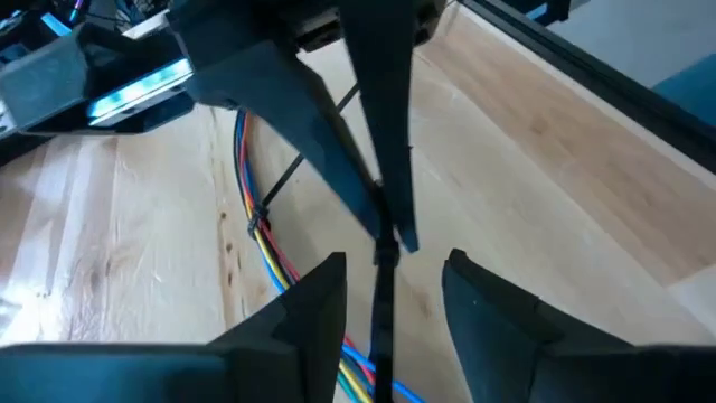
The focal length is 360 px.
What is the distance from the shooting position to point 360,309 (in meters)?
0.173

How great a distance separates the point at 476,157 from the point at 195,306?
7.02 inches

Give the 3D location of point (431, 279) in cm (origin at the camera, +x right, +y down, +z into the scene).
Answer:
(3.3, 3.5, 17.1)

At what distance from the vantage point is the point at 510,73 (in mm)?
225

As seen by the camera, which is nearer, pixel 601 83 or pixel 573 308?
pixel 573 308

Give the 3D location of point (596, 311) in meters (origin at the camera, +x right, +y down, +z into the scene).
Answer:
(0.094, 0.043, 0.142)

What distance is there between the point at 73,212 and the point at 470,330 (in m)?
0.335

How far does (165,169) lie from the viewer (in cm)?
28.5

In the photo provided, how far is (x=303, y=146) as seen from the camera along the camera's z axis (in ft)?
0.356

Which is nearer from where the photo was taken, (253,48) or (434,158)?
(253,48)

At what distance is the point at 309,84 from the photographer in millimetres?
102

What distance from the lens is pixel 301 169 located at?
0.778 ft

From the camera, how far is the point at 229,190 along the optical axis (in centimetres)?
24.7

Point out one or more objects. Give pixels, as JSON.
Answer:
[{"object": "strip", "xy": [380, 319]}]

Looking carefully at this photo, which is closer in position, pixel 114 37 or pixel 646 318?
pixel 114 37

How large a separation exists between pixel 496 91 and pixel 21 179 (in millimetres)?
435

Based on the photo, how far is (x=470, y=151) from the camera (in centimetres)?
20.3

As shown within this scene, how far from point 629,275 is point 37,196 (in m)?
0.441
